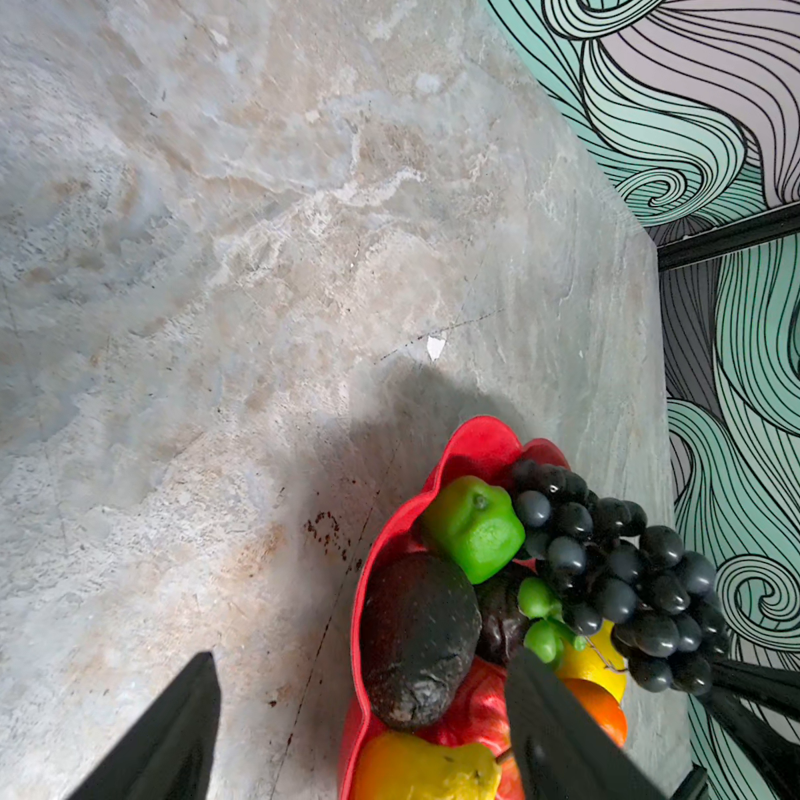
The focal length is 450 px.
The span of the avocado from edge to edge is 5 cm.
